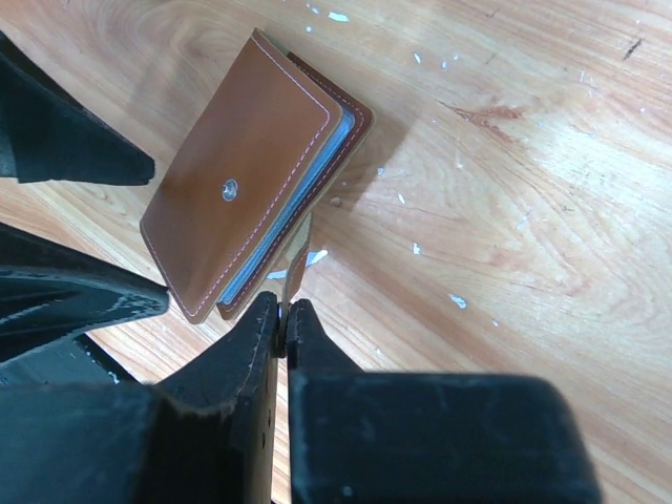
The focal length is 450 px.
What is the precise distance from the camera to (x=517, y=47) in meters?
0.165

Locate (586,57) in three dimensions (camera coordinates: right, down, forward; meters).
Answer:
(0.085, -0.066, 0.158)

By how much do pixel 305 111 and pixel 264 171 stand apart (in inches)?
1.03

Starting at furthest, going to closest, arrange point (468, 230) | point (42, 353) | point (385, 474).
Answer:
point (42, 353)
point (468, 230)
point (385, 474)

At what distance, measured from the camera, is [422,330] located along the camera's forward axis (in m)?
0.188

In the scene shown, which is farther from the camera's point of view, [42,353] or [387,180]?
[42,353]

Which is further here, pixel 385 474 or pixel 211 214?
pixel 211 214

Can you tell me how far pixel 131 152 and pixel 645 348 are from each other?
0.691 feet

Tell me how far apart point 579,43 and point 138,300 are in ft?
0.576

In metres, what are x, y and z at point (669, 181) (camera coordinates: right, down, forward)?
(0.109, -0.023, 0.155)

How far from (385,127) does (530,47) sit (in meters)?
0.057

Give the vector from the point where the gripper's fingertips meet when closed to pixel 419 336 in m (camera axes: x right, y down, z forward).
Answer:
(0.051, 0.018, 0.040)

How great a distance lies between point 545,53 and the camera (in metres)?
0.162

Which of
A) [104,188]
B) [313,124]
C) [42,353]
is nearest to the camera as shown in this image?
[313,124]

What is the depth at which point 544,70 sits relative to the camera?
0.534 feet

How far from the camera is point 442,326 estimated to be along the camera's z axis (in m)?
0.185

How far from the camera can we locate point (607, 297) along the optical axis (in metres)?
0.165

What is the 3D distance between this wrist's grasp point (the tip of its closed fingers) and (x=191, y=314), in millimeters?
51

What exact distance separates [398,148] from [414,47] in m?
0.039

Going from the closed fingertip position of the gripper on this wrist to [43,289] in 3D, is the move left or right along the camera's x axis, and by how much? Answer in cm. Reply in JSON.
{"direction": "left", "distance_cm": 7.1}

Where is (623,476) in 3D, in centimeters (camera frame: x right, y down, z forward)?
(10.4, 8.1, 17.0)

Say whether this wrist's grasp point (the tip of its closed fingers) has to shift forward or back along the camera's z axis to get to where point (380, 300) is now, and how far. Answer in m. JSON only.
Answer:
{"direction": "forward", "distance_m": 0.044}

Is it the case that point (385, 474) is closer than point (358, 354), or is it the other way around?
point (385, 474)

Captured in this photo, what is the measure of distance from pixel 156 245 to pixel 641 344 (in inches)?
7.55

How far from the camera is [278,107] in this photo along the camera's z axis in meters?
0.164

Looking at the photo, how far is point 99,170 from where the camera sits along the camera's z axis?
0.189m

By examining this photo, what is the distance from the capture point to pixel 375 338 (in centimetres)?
19.5
